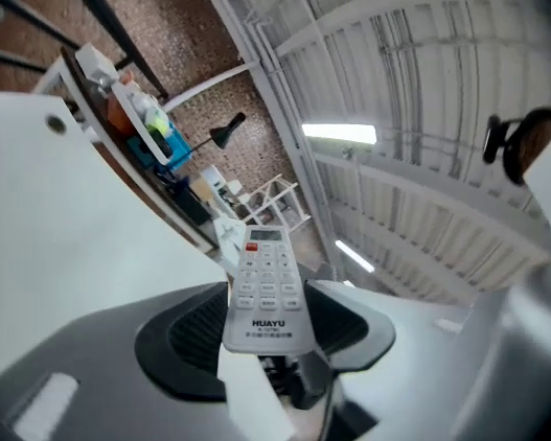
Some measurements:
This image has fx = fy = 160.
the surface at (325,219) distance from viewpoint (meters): 4.28
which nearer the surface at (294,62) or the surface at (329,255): surface at (294,62)
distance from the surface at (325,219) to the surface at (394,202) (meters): 2.10
